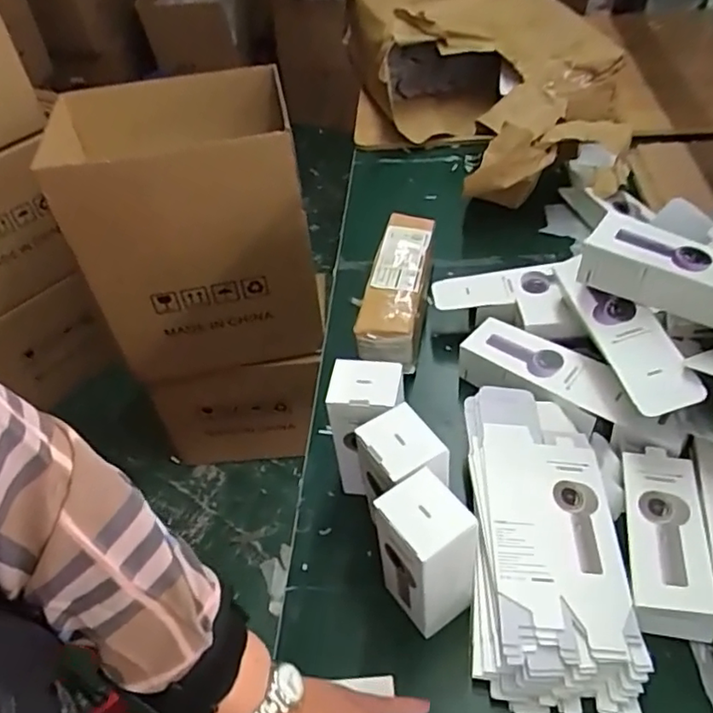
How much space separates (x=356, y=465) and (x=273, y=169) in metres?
0.581

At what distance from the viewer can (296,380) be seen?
1.408 meters

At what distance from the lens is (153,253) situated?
1.150 m

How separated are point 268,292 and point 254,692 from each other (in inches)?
35.24

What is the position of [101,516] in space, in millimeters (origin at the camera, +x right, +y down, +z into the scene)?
(-140, 88, 338)

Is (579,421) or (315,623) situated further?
(579,421)

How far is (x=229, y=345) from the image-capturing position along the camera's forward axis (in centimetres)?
131.2

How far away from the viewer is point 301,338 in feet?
4.266

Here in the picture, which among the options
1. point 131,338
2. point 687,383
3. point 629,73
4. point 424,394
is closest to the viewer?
point 687,383

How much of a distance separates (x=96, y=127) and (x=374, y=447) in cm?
114.4

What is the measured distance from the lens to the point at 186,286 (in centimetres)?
118.8

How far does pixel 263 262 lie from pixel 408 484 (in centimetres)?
75.1

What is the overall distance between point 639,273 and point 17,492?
604mm

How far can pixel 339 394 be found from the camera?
59.7 centimetres

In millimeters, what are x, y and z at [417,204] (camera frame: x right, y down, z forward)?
(113, -282, 1143)

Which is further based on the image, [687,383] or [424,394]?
[424,394]

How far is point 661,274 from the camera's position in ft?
2.099

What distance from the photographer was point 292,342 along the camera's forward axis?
130.3cm

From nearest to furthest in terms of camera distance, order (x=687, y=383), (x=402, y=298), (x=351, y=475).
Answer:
1. (x=687, y=383)
2. (x=351, y=475)
3. (x=402, y=298)

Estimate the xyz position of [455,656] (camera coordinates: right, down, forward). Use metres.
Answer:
(0.093, 0.283, 0.583)

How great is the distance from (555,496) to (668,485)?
0.373 ft

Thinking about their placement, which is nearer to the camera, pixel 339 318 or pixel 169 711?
pixel 169 711

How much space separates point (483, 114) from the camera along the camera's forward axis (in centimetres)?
113.5
